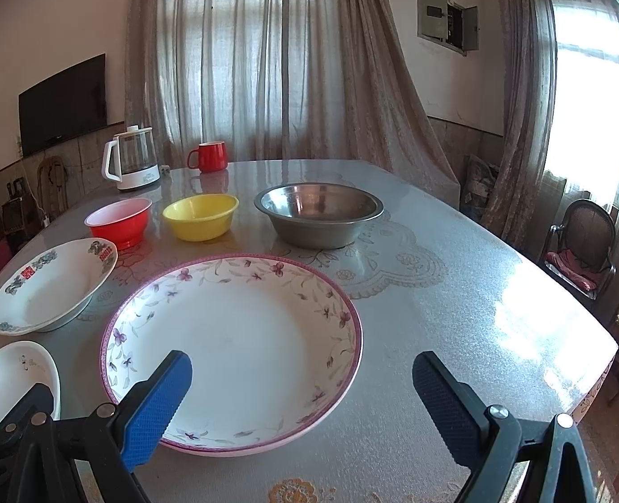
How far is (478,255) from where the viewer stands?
0.372m

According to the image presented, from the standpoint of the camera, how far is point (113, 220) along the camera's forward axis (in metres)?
0.376

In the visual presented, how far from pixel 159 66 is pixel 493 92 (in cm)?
291.4

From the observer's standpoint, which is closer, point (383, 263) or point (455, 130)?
point (383, 263)

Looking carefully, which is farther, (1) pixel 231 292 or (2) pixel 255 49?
(2) pixel 255 49

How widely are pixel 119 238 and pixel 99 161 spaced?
2.019 metres

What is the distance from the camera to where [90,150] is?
155.5cm

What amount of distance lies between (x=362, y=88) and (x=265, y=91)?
2.166ft

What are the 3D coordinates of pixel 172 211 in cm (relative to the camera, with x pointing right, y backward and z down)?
(-21.0, -38.6, -6.5)

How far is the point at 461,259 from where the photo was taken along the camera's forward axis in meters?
0.355

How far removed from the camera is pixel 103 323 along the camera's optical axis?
0.214 meters

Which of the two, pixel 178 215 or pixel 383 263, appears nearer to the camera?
pixel 383 263

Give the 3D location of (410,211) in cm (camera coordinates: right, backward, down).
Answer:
(20.0, -51.5, -8.1)

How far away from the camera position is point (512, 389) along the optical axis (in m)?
0.164

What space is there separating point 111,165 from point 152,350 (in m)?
0.639

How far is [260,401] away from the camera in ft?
0.528

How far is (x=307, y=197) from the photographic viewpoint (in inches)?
16.56

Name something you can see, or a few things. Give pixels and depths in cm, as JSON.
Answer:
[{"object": "table", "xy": [464, 317], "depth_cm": 24.7}]
